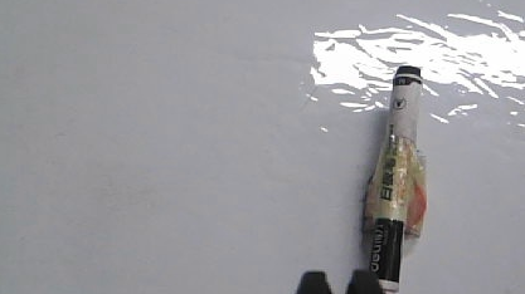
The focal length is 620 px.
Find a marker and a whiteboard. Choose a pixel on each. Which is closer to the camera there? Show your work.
Marker: at (395, 192), depth ≈ 28.9 cm
Whiteboard: at (171, 39), depth ≈ 33.2 cm
Compare the depths: 28.9 < 33.2
Answer: marker
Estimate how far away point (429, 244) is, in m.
0.308
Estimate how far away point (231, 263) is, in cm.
29.3
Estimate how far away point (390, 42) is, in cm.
34.8
